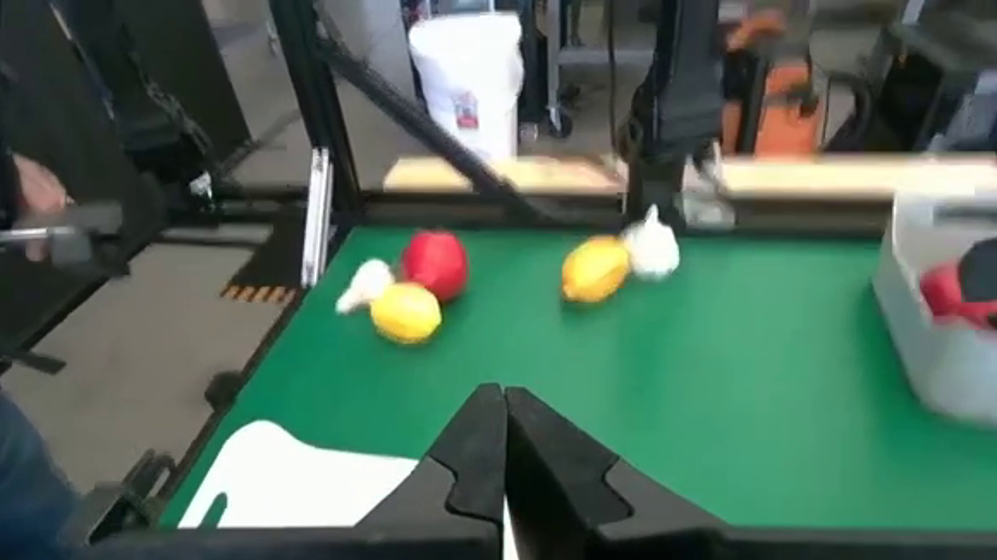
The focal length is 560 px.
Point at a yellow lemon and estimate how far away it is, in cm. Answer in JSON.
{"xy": [404, 310], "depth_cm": 50.8}
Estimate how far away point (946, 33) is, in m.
1.818
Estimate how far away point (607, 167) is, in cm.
73.4
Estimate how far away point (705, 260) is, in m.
0.573
